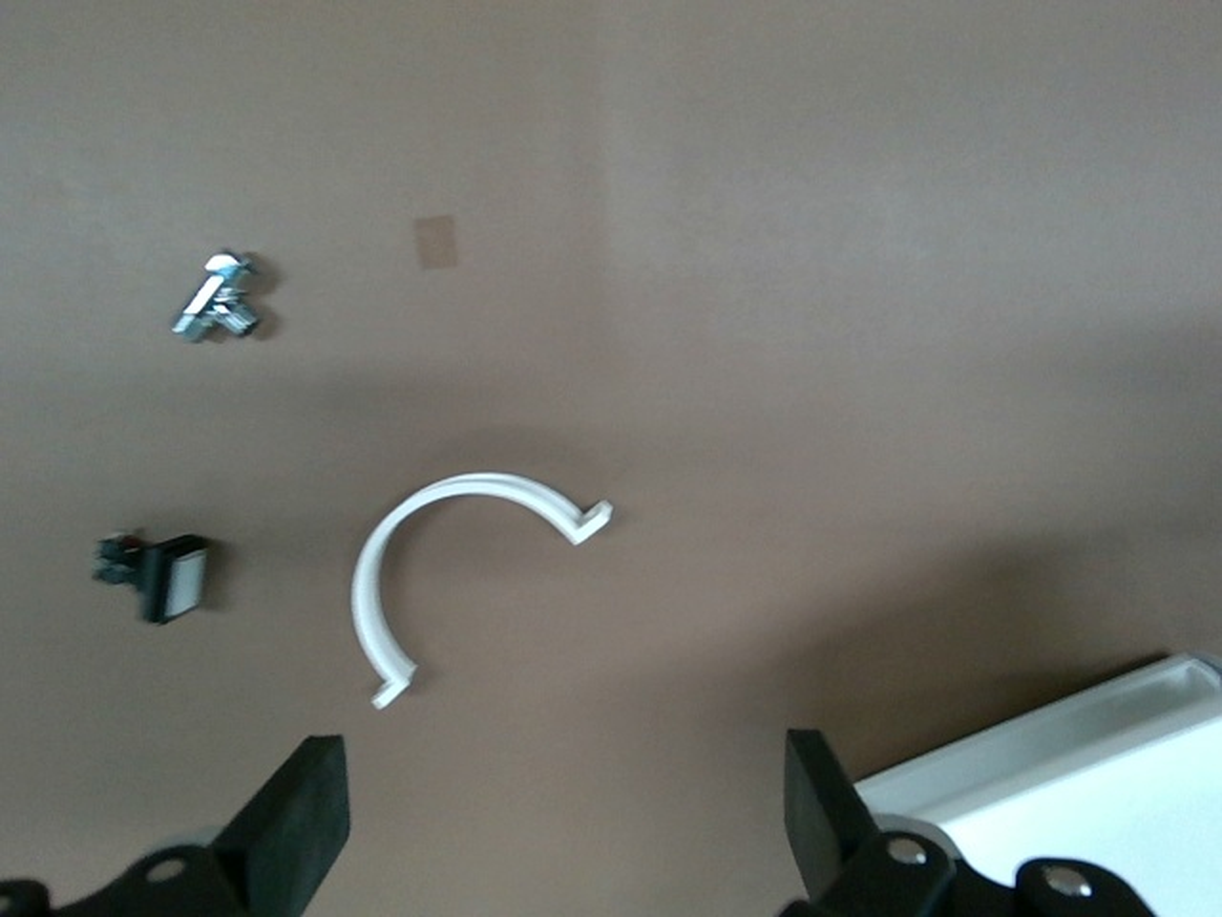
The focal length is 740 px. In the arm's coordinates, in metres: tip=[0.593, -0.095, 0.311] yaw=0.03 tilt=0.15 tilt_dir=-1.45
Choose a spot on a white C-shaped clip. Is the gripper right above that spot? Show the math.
White C-shaped clip: pixel (524, 491)
Going straight down, the gripper lands at: (593, 448)
Offset right in the picture ≈ -0.043 m
Offset up in the picture ≈ -0.024 m
Picture right, in the arm's axes = (cos(yaw), sin(yaw)) = (cos(0.03), sin(0.03)) = (1.000, 0.030)
Picture up, in the arm's axes = (-sin(yaw), cos(yaw)) = (-0.030, 1.000)
Move = offset right * picture right + offset up * picture up = -0.043 * (1.000, 0.030) + (-0.024) * (-0.030, 1.000) = (-0.042, -0.025) m
New position = tip + move = (0.593, -0.095) + (-0.042, -0.025) = (0.551, -0.120) m
Distance to move = sqrt((-0.042)^2 + (-0.025)^2) = 0.049 m
Lined up (within 0.02 m)? 0.049 >= 0.02, so no
